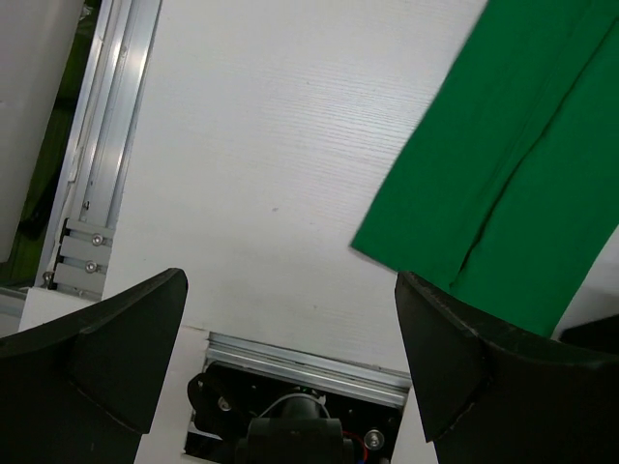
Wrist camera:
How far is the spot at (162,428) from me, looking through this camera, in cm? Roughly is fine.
38 centimeters
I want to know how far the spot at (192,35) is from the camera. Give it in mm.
377 millimeters
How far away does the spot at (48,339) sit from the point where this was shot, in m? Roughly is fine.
0.08 meters
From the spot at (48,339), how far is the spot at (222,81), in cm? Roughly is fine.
35 centimeters
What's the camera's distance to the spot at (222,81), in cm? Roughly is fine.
38 centimeters
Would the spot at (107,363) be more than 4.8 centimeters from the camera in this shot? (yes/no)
yes
